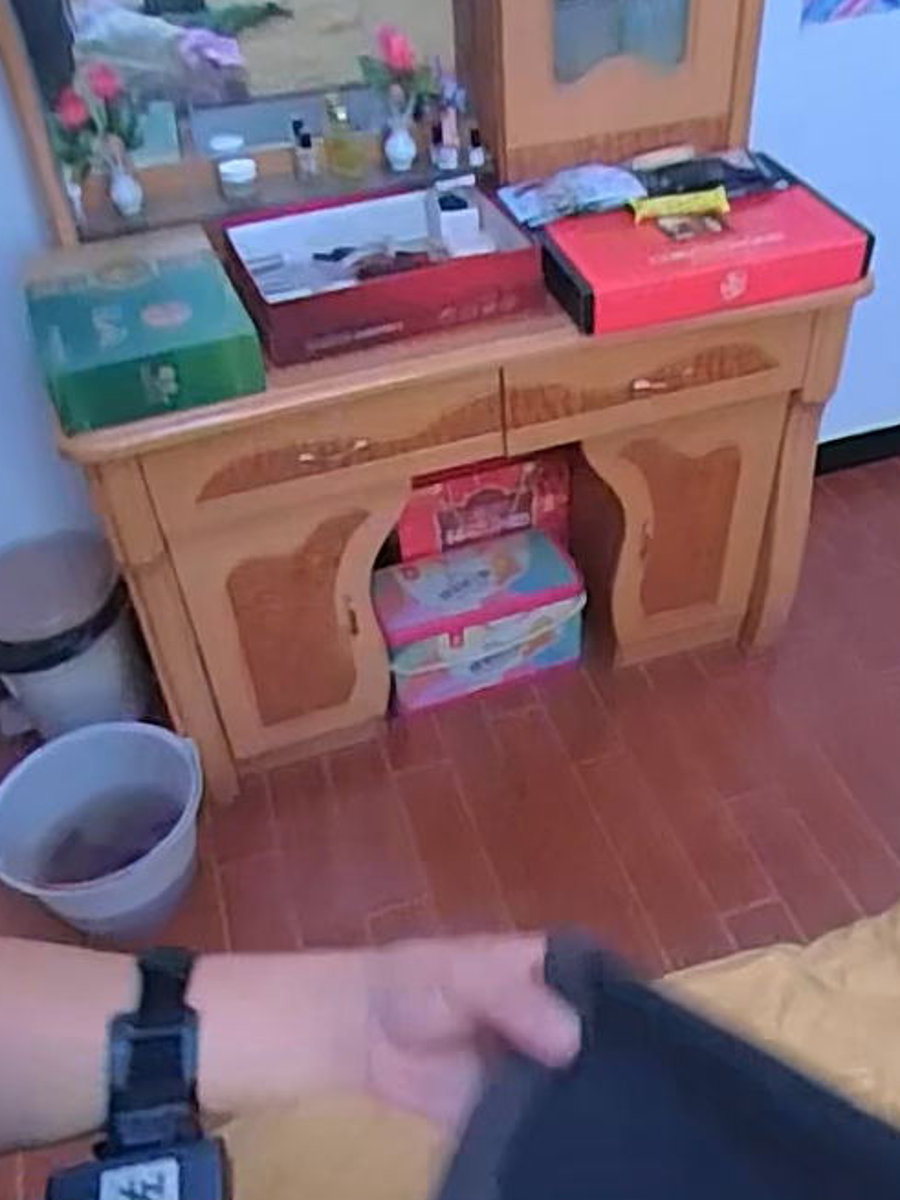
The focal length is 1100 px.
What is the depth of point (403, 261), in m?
1.469
